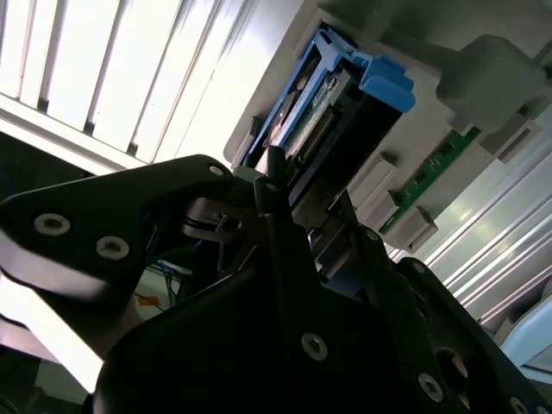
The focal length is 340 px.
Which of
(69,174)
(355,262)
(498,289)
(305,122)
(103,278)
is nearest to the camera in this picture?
(103,278)

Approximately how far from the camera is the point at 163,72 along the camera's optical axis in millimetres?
272

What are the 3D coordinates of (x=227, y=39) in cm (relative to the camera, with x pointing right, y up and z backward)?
(-3.6, 12.6, -25.7)

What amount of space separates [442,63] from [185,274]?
1.13m

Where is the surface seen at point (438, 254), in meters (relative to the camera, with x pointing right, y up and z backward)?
(0.173, -0.052, -0.359)

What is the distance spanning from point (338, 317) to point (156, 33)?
10.15 inches

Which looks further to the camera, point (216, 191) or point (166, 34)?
point (166, 34)

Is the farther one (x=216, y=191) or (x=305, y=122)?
(x=305, y=122)

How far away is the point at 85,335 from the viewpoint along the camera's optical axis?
6.4cm

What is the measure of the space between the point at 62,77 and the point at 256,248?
273mm

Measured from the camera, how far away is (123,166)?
1.049 ft

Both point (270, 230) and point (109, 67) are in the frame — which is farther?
point (109, 67)

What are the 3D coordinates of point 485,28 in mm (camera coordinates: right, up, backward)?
(151, 127, -242)

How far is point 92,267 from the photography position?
0.06m

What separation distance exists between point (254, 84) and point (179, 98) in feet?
0.21

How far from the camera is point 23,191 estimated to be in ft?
4.25

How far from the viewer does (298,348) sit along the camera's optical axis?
0.211 feet

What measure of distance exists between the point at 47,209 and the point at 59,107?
0.27m

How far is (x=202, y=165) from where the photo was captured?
0.11m

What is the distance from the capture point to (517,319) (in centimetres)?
36.9

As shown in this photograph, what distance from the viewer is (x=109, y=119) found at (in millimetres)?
294

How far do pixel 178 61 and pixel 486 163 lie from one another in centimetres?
27.6

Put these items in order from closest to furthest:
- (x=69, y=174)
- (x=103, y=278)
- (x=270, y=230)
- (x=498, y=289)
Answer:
(x=103, y=278) → (x=270, y=230) → (x=498, y=289) → (x=69, y=174)
